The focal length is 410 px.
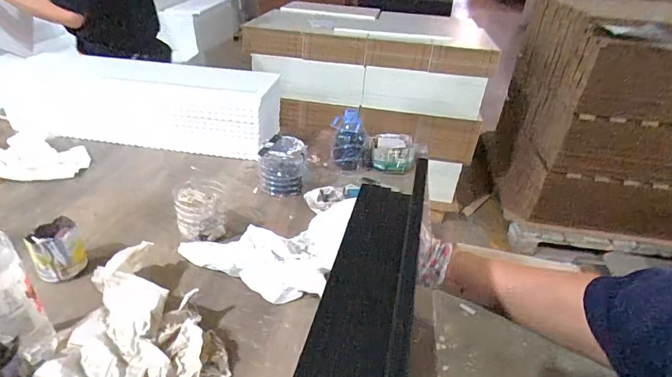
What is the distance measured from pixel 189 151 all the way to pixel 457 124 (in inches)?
67.98

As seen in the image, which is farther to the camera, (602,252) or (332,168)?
(602,252)

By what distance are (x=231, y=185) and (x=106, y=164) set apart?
1.066 feet

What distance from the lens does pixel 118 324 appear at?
0.52 metres

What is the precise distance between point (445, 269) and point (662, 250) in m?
2.32

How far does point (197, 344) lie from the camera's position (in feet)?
1.66

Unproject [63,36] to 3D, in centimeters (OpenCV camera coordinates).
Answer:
(-129.7, -72.2, 192.9)

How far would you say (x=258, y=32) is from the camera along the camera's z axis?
85.55 inches

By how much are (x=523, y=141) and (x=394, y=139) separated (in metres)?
1.71

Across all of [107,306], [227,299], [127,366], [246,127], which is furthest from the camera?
[246,127]

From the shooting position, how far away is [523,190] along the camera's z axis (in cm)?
234.3

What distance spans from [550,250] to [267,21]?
79.22 inches

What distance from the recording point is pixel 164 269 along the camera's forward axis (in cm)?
69.6

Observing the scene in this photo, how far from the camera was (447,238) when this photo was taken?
8.034ft

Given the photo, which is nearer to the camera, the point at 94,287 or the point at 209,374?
the point at 209,374

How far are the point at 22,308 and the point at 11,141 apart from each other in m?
0.69

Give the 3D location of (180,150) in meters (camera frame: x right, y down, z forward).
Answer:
(-0.408, -0.100, 1.066)

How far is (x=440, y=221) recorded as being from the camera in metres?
2.48

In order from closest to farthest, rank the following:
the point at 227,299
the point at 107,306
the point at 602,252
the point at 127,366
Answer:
the point at 127,366, the point at 107,306, the point at 227,299, the point at 602,252

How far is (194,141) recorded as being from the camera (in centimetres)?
103.9

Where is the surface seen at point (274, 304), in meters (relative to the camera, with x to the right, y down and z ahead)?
(-0.094, 0.177, 0.622)

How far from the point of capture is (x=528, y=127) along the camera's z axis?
8.085 ft

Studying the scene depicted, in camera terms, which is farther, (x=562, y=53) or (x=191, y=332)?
(x=562, y=53)
